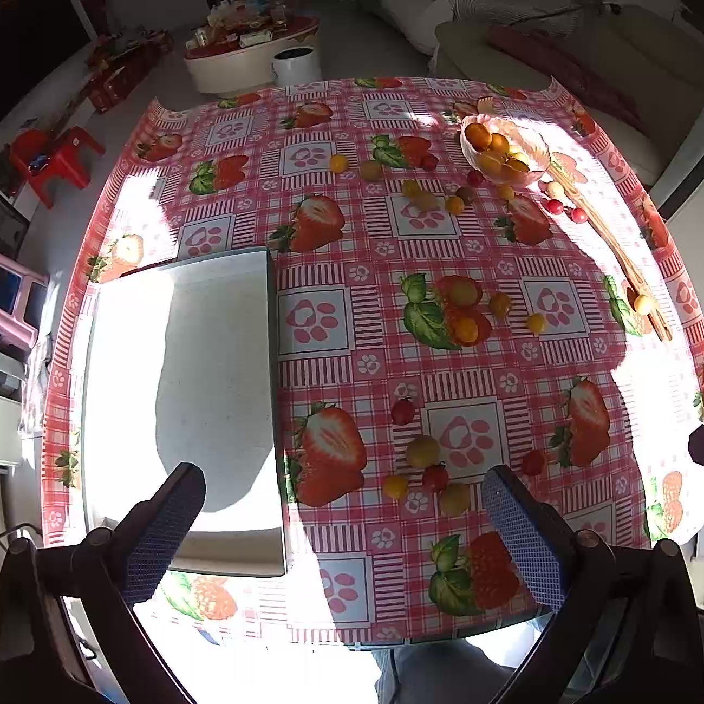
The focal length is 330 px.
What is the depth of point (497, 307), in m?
0.28
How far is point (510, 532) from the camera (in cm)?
8.4
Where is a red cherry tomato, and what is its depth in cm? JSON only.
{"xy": [436, 477], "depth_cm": 25.9}
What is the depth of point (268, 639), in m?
0.22
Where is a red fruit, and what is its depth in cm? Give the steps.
Pixel: (331, 436)
Endpoints: (317, 404), (342, 471)
Size in the image = √((342 − 317)² + (471 − 404)²) = 72 px
Actual size ≈ 6.0 cm
Depth = focal length × actual size / size in the image = 330 × 6.0 / 72 = 27.5 cm
